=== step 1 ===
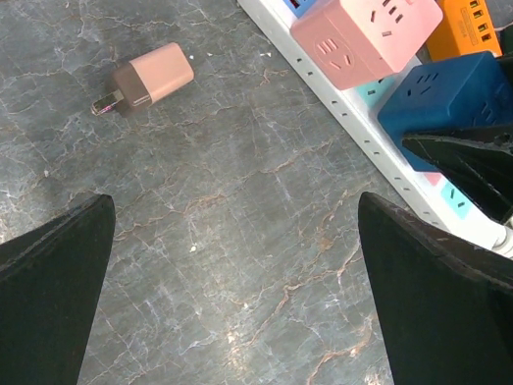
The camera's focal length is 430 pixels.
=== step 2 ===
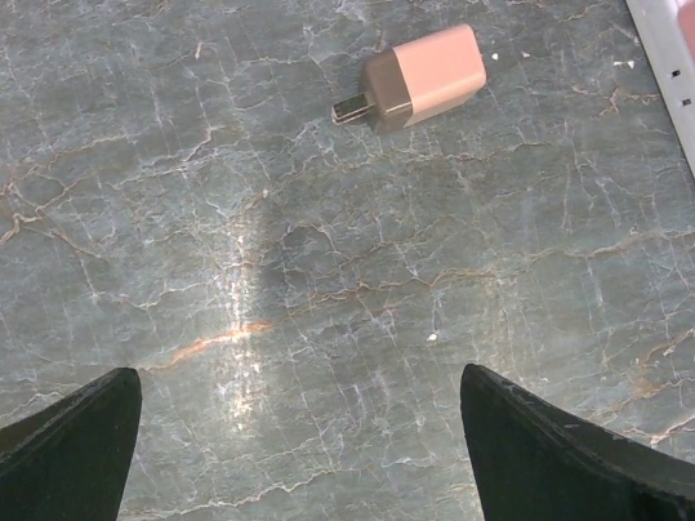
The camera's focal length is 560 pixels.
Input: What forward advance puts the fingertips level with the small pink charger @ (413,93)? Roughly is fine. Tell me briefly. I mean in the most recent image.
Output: Close to 5 inches.
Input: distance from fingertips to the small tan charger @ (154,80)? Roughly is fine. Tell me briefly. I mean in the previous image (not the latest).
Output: Something like 5 inches.
